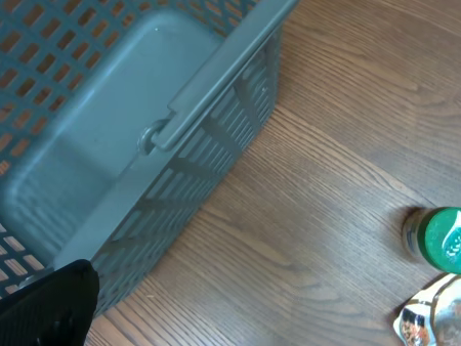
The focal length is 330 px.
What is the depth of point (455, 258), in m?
0.32
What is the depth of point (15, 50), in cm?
34.0
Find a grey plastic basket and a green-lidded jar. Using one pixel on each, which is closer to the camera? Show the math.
Grey plastic basket: pixel (112, 78), depth: about 44.3 cm
Green-lidded jar: pixel (446, 232), depth: about 32.3 cm
Compare the depths: 32.3 < 44.3
Closer to the camera: green-lidded jar
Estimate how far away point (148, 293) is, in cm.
42.7
